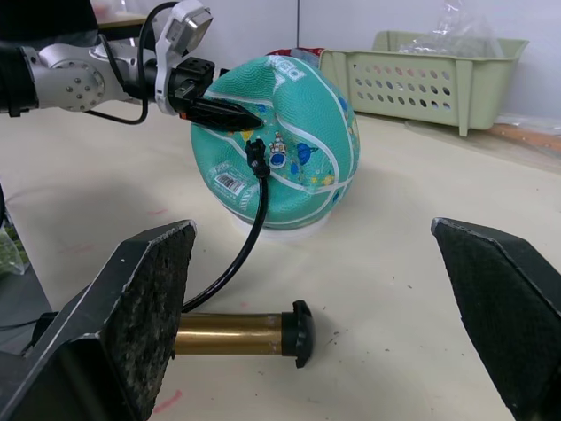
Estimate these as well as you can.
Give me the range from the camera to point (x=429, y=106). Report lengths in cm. Its depth is about 54 cm.
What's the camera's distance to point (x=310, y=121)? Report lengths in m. Depth: 0.30 m.
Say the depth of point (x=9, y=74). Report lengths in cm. 31 cm.
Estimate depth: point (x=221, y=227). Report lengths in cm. Roughly 38 cm from the viewpoint.
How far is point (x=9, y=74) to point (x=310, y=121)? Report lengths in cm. Best guess: 28 cm.
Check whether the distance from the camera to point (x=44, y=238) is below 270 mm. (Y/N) N.
